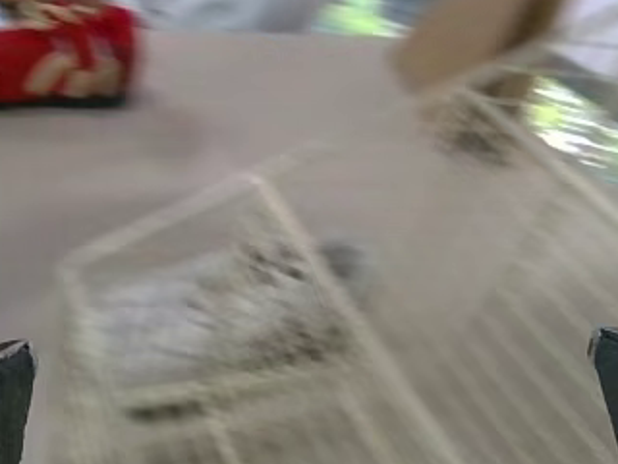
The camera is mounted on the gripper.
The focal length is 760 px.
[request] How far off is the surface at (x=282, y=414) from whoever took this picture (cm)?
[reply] about 35.6 centimetres
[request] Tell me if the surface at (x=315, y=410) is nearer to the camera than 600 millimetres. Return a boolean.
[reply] true
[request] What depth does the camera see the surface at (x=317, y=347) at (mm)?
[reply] about 356 millimetres
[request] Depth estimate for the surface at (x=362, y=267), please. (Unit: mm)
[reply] about 357 millimetres
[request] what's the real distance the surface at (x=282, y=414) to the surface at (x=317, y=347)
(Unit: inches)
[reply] about 1.4 inches
